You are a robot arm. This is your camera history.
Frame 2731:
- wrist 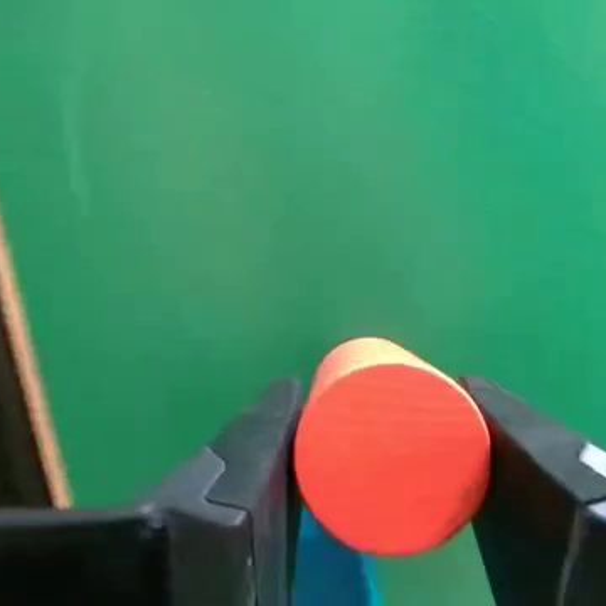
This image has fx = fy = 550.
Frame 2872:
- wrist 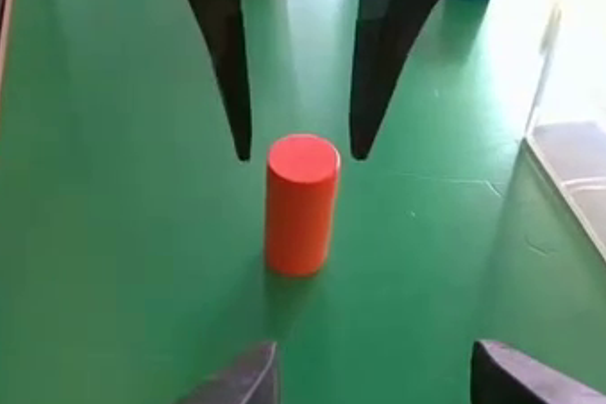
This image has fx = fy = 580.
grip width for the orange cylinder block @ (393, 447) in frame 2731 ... 3.0 centimetres
